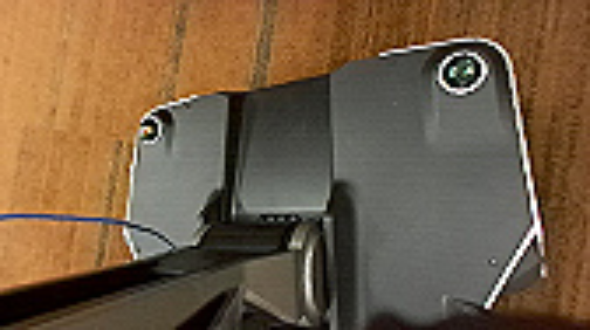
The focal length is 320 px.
| camera-to-pixel (x=570, y=114) distance | 55.8 cm |
| dist pixel (x=314, y=86) to pixel (x=570, y=114) | 45.6 cm |
| depth at pixel (x=447, y=43) | 41.2 cm |
| pixel (x=54, y=26) depth value | 130.8 cm |
| additional distance pixel (x=121, y=57) beyond pixel (x=546, y=19) | 51.0 cm |
| 3D distance between pixel (x=54, y=26) and pixel (x=503, y=33) | 159.1 cm |
| distance from camera to pixel (x=314, y=86) | 53.4 cm |
| pixel (x=503, y=33) camera range | 61.6 cm |
